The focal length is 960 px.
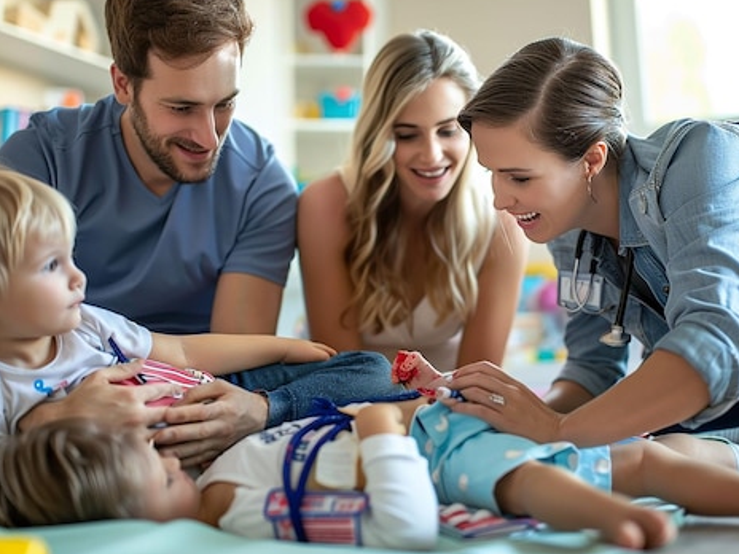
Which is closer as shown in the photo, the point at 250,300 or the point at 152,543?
the point at 152,543

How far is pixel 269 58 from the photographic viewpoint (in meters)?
3.64

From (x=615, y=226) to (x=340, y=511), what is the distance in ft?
2.37

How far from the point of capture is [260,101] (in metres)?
3.55

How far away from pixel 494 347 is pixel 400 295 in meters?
0.24

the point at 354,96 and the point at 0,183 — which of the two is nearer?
the point at 0,183

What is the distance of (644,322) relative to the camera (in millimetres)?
1599

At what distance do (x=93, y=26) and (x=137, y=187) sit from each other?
1.26 m

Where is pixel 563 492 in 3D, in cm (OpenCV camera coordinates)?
(21, 24, 104)

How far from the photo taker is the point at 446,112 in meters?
2.00

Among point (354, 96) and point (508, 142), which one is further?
point (354, 96)

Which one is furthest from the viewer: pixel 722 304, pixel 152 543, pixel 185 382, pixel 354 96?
pixel 354 96

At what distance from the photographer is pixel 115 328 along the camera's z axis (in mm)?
1451

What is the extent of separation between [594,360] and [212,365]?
30.7 inches

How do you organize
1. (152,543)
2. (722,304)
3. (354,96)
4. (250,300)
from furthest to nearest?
(354,96) > (250,300) > (722,304) > (152,543)

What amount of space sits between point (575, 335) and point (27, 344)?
107 cm

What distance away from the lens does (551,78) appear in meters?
1.45

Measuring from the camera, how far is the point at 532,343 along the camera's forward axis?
3421 millimetres

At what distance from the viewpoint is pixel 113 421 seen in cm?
122

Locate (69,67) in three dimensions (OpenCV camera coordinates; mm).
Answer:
(-879, -613, 2818)

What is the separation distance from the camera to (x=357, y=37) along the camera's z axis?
371cm

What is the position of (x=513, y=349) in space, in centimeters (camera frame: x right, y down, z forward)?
(51, 26, 338)

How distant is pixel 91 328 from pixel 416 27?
102 inches
